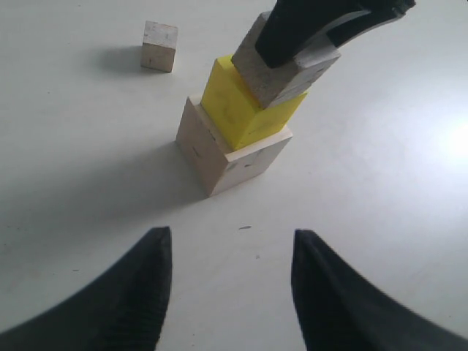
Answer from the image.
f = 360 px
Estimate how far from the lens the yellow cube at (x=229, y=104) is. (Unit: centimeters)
30.1 centimetres.
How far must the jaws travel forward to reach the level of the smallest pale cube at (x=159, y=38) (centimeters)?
34.9 centimetres.
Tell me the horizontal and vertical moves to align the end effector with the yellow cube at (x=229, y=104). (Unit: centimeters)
0.4 centimetres to the left, 0.9 centimetres up.
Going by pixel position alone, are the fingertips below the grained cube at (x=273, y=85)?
Yes.
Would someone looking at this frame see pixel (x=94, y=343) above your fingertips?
No.
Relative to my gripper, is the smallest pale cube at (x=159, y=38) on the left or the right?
Left.
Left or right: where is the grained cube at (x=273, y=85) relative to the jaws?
Right.
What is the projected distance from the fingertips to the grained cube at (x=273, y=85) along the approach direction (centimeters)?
16.0 centimetres.
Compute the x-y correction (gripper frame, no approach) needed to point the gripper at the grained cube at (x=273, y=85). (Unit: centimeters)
2.8 centimetres to the right, 3.0 centimetres up.
